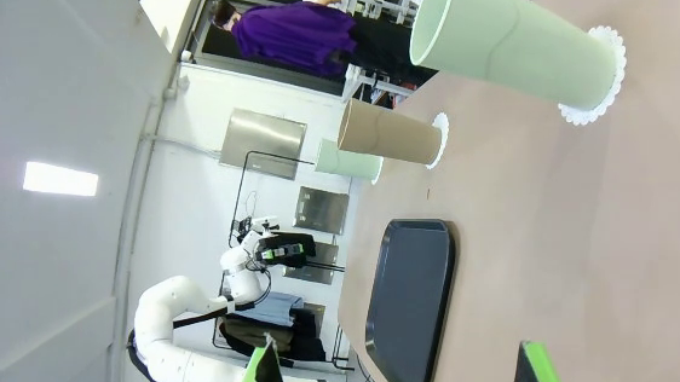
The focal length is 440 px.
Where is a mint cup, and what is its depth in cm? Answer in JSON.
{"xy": [477, 30], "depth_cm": 27.8}
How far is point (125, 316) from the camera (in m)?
3.975
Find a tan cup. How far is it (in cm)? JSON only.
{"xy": [372, 129], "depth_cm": 65.1}
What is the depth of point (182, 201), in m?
4.199
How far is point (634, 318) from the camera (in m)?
0.263
